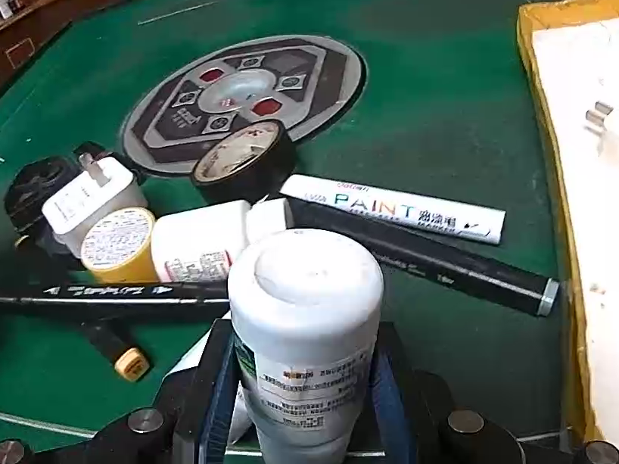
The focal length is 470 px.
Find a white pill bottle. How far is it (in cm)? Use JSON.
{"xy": [305, 294], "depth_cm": 9.6}
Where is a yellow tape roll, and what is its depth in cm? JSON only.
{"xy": [116, 252], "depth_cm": 20.5}
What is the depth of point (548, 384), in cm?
14.9
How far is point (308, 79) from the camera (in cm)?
33.9
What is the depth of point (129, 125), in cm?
36.1
